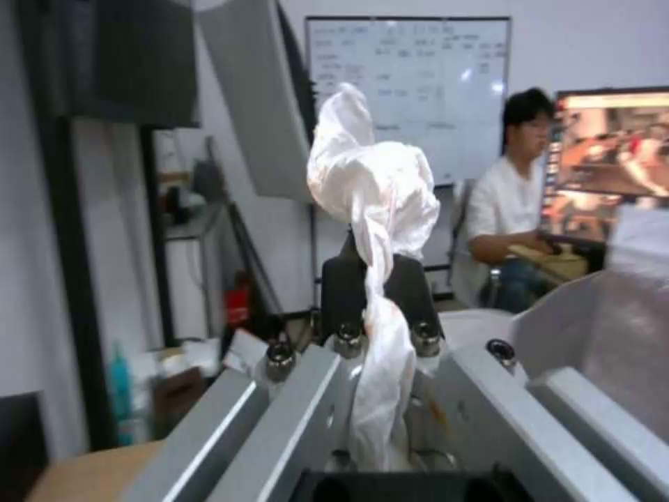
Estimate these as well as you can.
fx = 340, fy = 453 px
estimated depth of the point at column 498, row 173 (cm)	189
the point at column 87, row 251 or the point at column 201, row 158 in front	point at column 87, row 251
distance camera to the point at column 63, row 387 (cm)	73
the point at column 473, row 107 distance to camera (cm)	285
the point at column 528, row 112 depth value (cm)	179
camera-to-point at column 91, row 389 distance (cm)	68
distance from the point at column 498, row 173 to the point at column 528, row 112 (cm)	27
